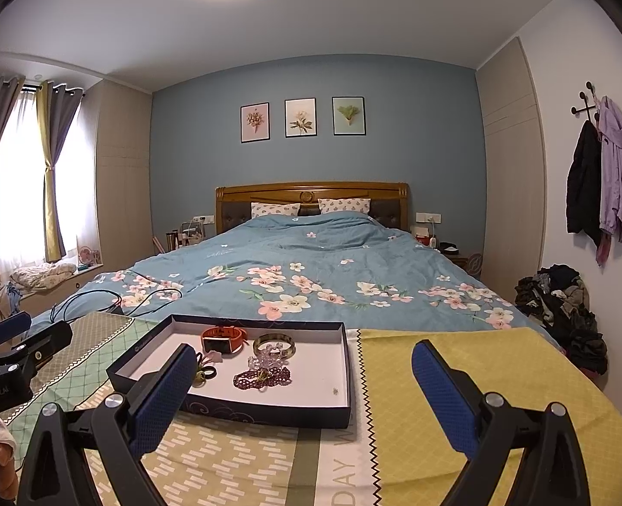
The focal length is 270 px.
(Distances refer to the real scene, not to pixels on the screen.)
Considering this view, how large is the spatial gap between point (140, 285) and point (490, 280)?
2.743 m

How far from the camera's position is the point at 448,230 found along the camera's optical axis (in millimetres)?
2345

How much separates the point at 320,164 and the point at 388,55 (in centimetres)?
142.7

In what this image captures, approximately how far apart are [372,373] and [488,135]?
8.941 ft

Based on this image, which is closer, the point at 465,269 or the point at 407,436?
the point at 407,436

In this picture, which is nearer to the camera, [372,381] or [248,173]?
[372,381]

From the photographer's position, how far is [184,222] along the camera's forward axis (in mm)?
2671

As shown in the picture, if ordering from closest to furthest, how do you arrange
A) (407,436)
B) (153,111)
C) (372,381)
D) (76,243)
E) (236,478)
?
1. (236,478)
2. (407,436)
3. (372,381)
4. (76,243)
5. (153,111)

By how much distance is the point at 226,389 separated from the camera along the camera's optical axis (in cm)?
28.0

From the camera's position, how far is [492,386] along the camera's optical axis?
0.814 ft

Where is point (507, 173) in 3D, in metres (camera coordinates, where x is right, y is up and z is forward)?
(1.721, 0.725, 1.778)

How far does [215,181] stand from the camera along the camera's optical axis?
254.3 cm

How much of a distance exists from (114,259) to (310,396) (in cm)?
272.7

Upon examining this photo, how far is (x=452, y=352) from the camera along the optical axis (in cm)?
34.1

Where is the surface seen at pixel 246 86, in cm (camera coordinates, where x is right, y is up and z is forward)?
(-65.1, 174.2, 230.8)

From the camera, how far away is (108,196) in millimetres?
2022

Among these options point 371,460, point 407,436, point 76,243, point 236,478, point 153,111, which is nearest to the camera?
point 236,478

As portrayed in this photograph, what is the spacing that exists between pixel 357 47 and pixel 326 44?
301 millimetres

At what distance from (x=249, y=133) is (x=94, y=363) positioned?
2.530m

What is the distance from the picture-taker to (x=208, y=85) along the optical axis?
234.3 cm

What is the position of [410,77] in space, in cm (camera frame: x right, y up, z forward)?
(99.5, 176.0, 208.4)

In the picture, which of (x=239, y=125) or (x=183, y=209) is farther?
(x=183, y=209)

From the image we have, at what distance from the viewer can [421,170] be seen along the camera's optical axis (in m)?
2.269
